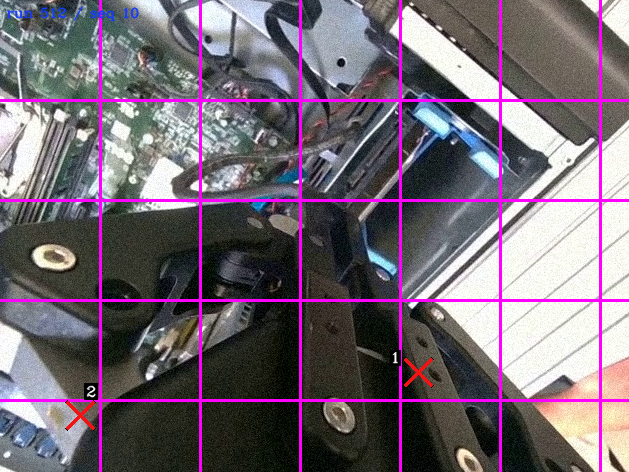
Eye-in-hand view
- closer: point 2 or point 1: point 2
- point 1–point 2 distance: 0.061 m
